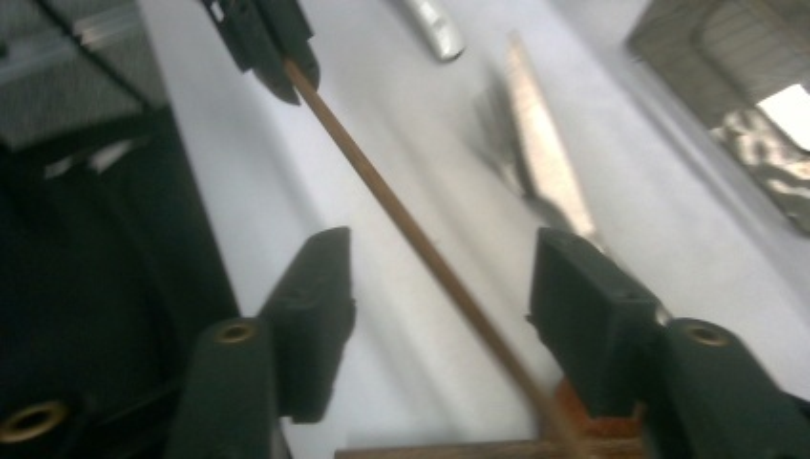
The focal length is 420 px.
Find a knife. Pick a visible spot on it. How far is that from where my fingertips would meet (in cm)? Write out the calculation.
Where the fingertips would meet: pixel (437, 254), depth ≈ 11.2 cm
Knife: pixel (545, 163), depth ≈ 20.9 cm
Ahead = object depth - fingertip depth = 20.9 - 11.2 = 9.7 cm
Right of the fingertips ≈ 6.2 cm
Down from the fingertips ≈ -4.0 cm
Distance = √(ahead² + right² + down²) = √(9.7² + 6.2² + (-4.0)²) = 12.2 cm
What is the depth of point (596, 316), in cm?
7.2
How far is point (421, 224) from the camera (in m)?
0.212
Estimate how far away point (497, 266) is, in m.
0.205
